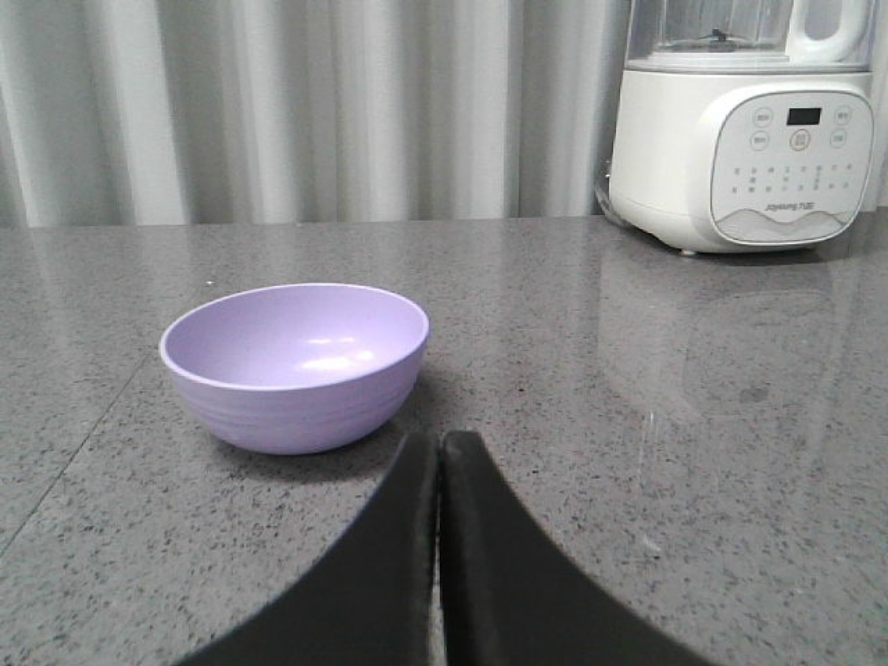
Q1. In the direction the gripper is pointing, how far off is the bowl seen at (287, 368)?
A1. 260 mm

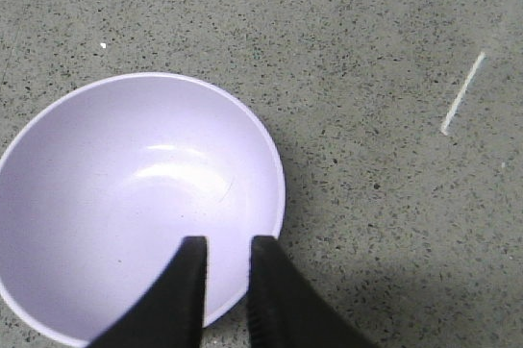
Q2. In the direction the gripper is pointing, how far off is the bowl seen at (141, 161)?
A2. 145 mm

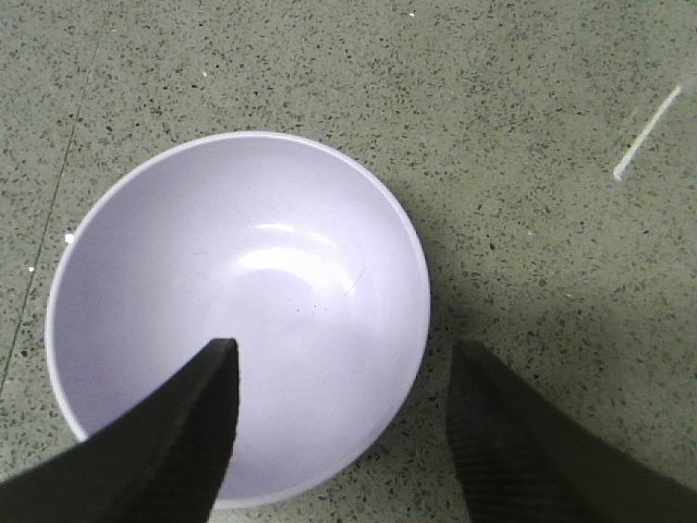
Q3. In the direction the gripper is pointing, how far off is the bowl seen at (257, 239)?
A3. 123 mm

